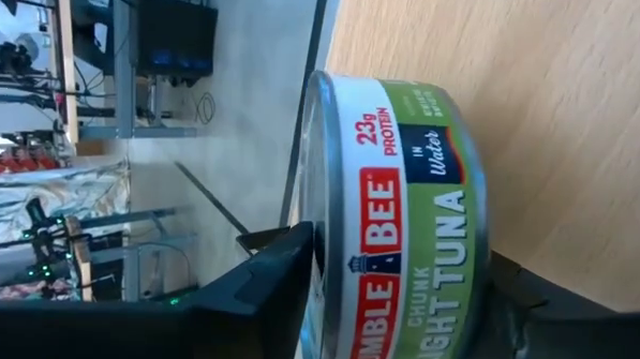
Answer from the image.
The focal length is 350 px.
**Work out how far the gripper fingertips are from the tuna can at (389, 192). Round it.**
About 4 centimeters straight-line.

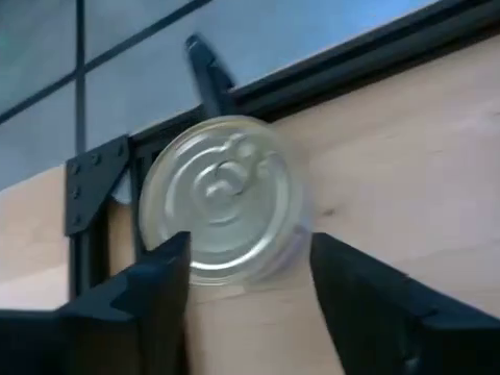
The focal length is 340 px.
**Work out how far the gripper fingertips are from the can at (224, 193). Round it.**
About 7 centimeters straight-line.

